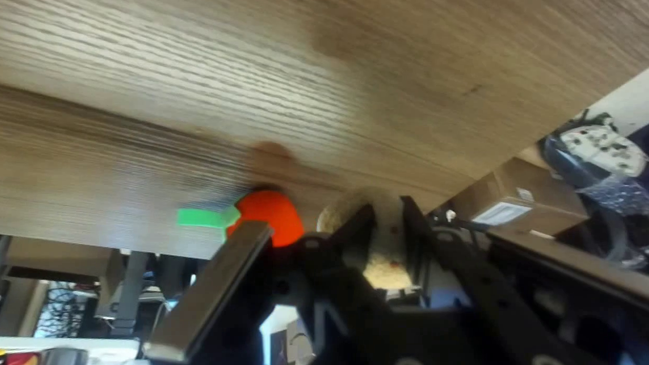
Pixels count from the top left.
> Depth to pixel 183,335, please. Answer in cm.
8.5 centimetres
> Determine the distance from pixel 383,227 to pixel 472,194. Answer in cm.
130.7 centimetres
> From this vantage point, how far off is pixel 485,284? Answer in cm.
9.7 centimetres
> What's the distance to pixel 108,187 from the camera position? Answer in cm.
23.5 centimetres
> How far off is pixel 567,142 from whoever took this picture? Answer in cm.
127.1 centimetres
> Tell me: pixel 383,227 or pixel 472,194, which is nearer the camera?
Pixel 383,227
